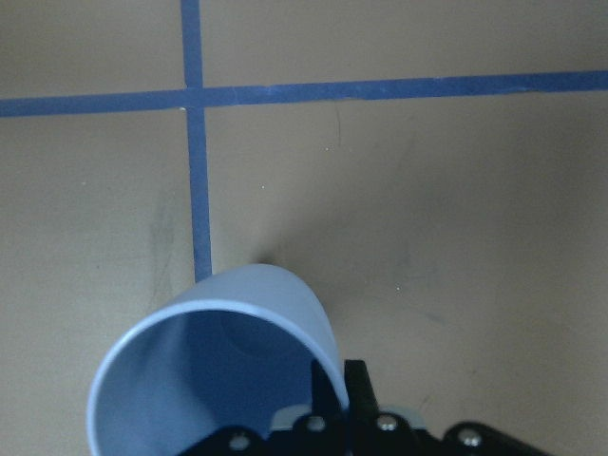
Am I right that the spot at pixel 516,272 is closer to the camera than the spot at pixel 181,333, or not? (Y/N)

N.

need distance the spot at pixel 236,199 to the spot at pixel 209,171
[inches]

Roughly 0.8 inches.

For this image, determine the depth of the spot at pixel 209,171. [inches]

Roughly 9.5 inches.

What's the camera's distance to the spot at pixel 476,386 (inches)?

Roughly 9.7 inches.

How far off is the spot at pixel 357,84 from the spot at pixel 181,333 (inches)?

Roughly 5.9 inches.

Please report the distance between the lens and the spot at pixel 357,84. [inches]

Roughly 9.1 inches.

